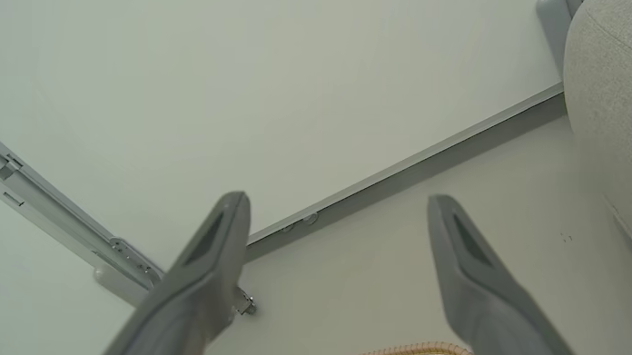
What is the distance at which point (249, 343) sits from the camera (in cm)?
86.6

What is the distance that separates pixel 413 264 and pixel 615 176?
0.401 meters

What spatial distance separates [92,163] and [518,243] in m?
0.786

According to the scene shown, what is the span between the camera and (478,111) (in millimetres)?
777

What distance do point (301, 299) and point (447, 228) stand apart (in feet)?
2.643

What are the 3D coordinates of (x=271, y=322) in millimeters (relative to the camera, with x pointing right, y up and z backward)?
(-85, -282, -869)

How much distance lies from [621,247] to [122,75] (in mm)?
802

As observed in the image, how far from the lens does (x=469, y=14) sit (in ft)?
2.235

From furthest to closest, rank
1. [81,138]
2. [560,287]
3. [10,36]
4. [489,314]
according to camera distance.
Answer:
1. [81,138]
2. [10,36]
3. [560,287]
4. [489,314]

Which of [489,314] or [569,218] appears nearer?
[489,314]

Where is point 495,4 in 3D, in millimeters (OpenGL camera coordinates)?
(275, 265, -670)

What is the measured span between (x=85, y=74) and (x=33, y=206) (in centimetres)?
27.0

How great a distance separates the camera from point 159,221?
0.964 meters

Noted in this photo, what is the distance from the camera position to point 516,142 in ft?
2.661

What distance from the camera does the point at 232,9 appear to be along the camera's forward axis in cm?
69.4

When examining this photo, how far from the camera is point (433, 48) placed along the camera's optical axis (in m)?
0.715

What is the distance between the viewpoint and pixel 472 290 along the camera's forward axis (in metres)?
0.083

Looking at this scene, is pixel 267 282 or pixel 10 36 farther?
pixel 267 282

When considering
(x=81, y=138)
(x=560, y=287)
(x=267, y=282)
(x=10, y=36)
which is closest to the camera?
(x=560, y=287)

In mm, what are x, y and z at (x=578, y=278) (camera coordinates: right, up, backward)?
(341, -131, -571)

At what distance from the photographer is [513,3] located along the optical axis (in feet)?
2.188

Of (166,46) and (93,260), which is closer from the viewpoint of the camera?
(166,46)

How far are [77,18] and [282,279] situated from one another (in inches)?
24.14
